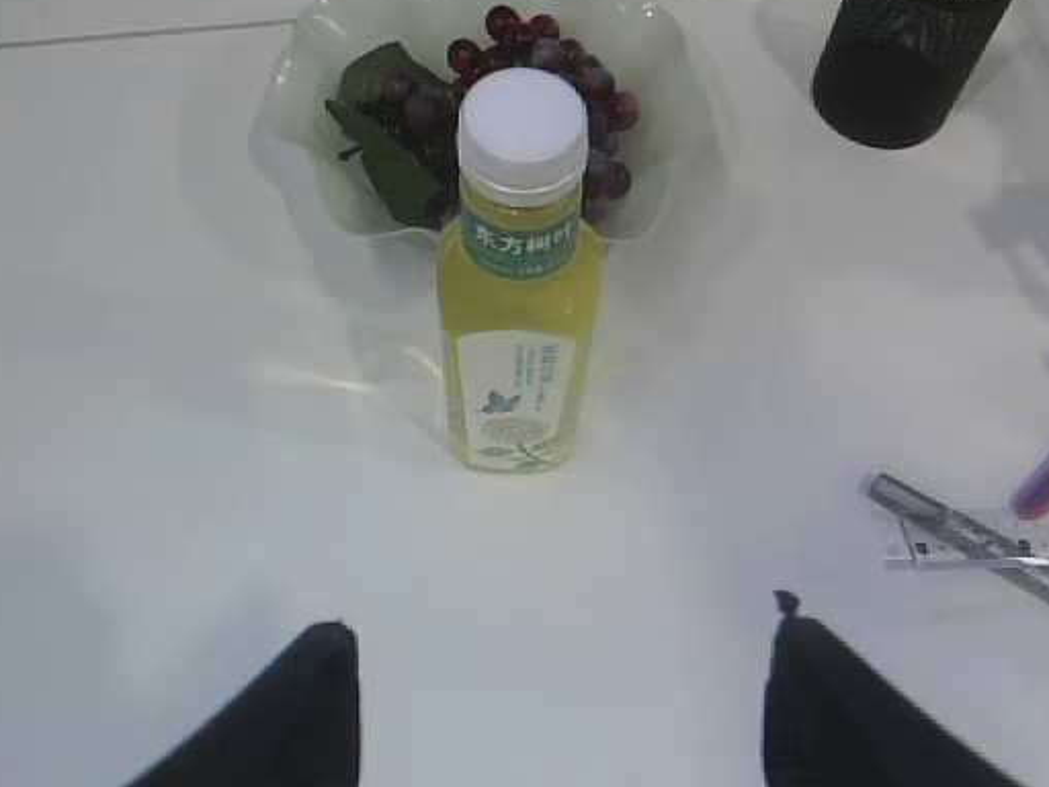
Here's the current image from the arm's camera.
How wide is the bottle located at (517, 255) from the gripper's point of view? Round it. 6 cm wide.
